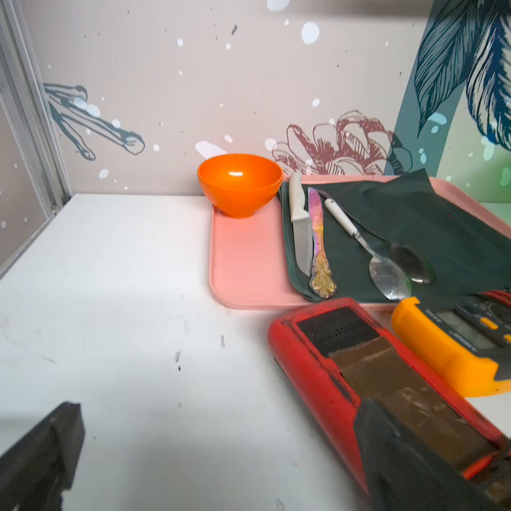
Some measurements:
Report fingertip-to-pink tray at <248, 281> range. I need it in cm.
20.9
Report fingertip-to-yellow multimeter at <487, 350> range. I need it in cm.
19.8
